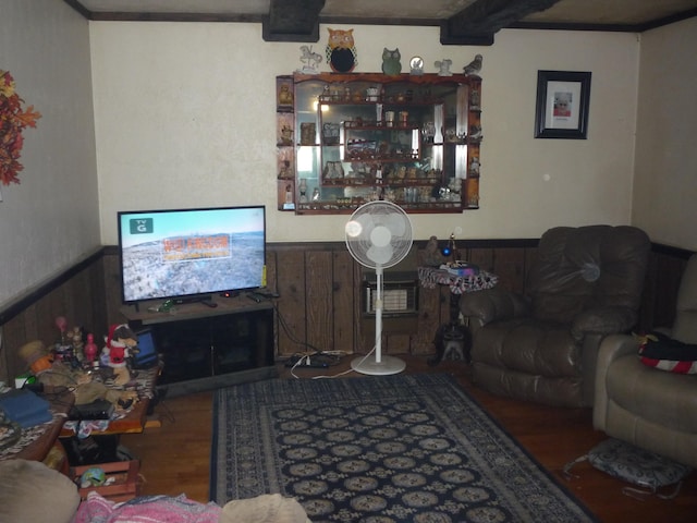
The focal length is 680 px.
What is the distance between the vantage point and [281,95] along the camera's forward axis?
15.7ft

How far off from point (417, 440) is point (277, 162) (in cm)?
229

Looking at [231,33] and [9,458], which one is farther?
[231,33]

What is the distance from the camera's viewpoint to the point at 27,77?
3270mm

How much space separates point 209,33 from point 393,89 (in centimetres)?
136

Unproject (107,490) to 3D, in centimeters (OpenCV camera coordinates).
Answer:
(-100, 95, 281)

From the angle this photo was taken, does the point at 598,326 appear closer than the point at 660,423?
No

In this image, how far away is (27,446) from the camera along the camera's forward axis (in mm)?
2215

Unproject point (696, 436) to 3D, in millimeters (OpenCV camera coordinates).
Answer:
(1549, 778, 3016)

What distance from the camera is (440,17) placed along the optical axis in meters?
4.86

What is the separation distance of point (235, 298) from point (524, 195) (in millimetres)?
2338

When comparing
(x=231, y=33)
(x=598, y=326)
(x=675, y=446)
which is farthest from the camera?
(x=231, y=33)

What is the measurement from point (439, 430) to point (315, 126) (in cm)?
235

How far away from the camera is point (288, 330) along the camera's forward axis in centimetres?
505

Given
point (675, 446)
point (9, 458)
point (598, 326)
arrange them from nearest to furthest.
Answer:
point (9, 458) < point (675, 446) < point (598, 326)

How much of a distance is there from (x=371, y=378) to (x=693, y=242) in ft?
7.84

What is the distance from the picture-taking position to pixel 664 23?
486 centimetres

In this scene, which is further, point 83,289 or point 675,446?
point 83,289

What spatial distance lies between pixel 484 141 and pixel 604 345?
6.99ft

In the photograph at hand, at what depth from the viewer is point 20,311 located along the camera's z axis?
9.71 ft

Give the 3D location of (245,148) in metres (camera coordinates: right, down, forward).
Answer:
(-0.74, -0.81, 4.86)

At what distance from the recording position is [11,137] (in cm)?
273

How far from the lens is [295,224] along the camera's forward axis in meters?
4.98
